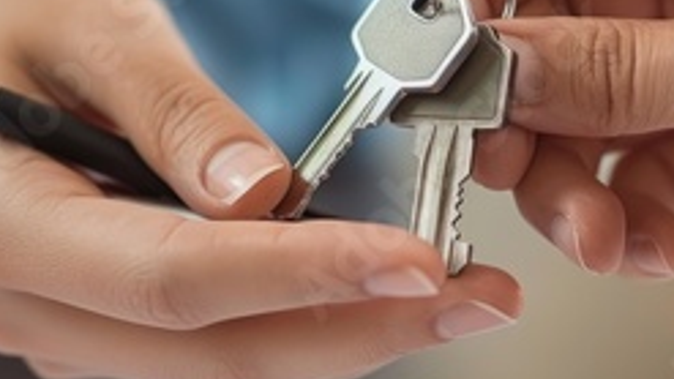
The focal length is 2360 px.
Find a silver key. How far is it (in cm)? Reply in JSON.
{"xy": [454, 143], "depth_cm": 52.1}
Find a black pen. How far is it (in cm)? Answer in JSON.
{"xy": [64, 137], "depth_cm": 56.4}
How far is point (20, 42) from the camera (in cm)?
62.1
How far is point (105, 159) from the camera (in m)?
0.565
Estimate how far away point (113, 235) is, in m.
0.535
